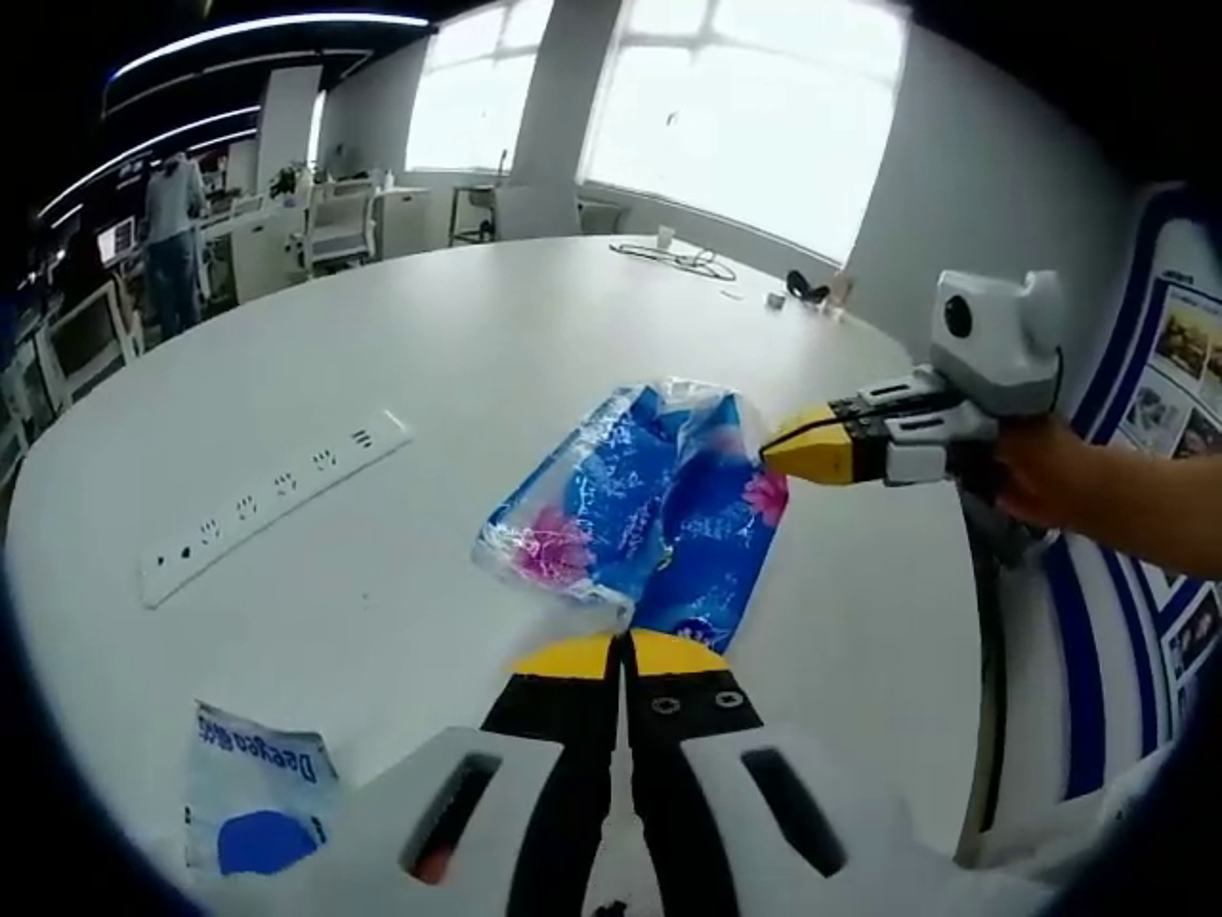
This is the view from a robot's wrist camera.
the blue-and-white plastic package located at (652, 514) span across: 11cm.
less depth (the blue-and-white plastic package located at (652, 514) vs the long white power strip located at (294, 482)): The blue-and-white plastic package.
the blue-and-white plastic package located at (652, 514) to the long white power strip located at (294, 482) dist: 29cm.
